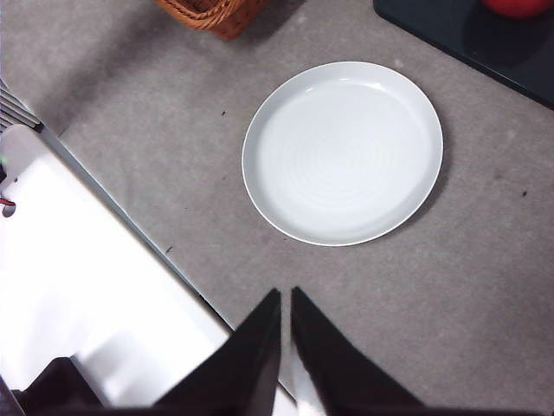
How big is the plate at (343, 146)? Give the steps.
Physical span ≈ 18.5 cm
Opposite edges: (242, 153), (441, 153)
Span in pixels = 441 - 242 = 199 px
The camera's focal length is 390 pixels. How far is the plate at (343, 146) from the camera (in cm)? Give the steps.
Depth = focal length · physical span / span in pixels = 390 · 18.5 / 199 = 36.3 cm
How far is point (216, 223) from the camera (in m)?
0.393
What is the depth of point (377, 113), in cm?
37.7
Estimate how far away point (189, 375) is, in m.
0.076
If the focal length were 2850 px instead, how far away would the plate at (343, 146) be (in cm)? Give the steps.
Depth = focal length · physical span / span in pixels = 2850 · 18.5 / 199 = 264.9 cm
